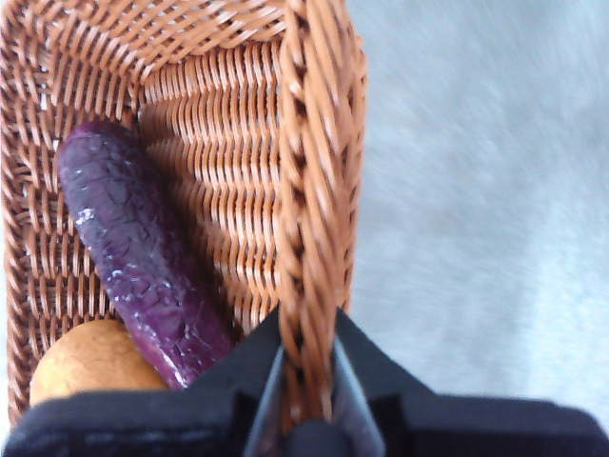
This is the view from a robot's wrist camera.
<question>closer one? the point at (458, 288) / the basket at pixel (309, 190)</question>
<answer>The basket at pixel (309, 190) is nearer the lens.</answer>
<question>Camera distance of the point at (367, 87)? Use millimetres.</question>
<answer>Maybe 237 millimetres.</answer>
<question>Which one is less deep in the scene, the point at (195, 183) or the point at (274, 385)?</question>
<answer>I'd say the point at (274, 385).</answer>
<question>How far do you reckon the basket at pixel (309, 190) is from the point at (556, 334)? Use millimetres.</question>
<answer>~156 millimetres</answer>
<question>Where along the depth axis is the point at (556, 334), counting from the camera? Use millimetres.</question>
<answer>194 millimetres, roughly.</answer>
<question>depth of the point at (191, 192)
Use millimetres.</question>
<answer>196 millimetres.</answer>
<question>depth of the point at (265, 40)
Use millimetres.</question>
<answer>Its depth is about 173 millimetres.</answer>
